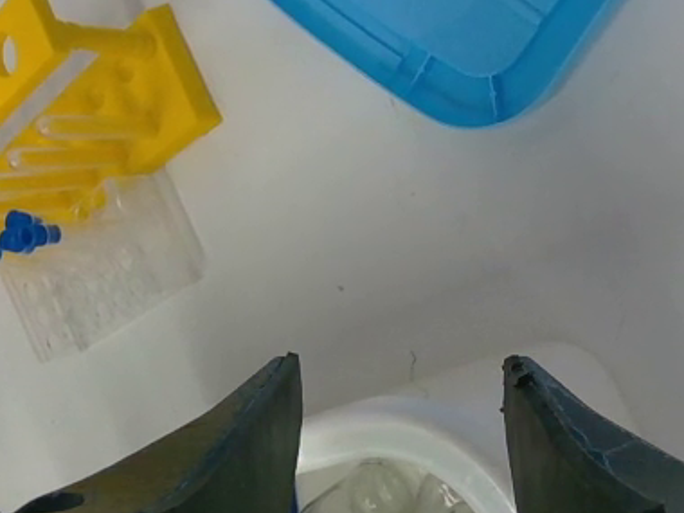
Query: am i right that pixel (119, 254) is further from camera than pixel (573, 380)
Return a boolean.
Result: True
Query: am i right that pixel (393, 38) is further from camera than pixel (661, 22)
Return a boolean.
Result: True
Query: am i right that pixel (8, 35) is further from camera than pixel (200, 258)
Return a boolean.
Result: False
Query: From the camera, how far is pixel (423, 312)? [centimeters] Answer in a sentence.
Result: Seen from the camera, pixel (423, 312) lies at a depth of 36.8 cm.
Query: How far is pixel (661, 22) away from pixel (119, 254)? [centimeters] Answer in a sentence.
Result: The actual distance between pixel (661, 22) and pixel (119, 254) is close to 34.2 cm.
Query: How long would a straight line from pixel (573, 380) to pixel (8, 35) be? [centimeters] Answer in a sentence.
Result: The vector from pixel (573, 380) to pixel (8, 35) has a length of 32.8 cm.
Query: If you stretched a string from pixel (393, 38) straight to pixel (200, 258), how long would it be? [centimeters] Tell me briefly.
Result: The distance from pixel (393, 38) to pixel (200, 258) is 18.6 cm.
